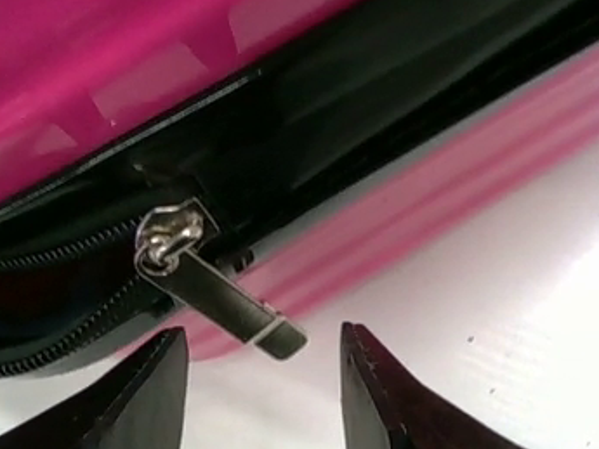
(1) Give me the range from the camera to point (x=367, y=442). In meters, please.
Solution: Around 0.096 m.
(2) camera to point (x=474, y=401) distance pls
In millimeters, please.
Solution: I'd estimate 225 mm.
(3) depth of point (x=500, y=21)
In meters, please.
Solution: 0.130 m from the camera.
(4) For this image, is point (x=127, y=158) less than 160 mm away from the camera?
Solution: yes
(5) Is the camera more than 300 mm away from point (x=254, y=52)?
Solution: no
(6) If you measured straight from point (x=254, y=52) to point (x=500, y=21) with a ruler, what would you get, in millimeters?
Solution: It's about 48 mm.
